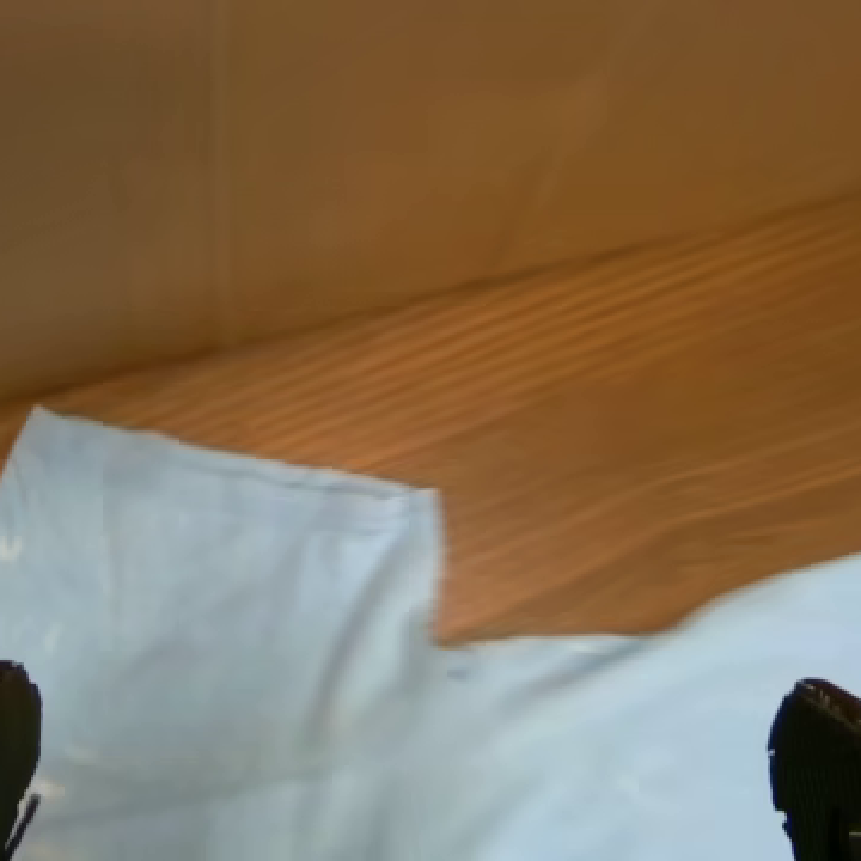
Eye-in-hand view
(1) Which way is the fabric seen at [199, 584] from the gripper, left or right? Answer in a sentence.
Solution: With respect to the fingers, the fabric seen at [199, 584] is located on the left.
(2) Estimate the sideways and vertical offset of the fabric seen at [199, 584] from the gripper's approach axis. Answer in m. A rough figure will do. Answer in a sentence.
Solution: The sideways and vertical offset from the gripper's axis to the fabric seen at [199, 584] is 0.09 m to the left and 0.13 m down.
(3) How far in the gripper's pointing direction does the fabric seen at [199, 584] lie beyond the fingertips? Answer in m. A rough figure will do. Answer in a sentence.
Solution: Along the gripper's pointing direction, the fabric seen at [199, 584] lies ahead of the fingertips by 0.19 m.
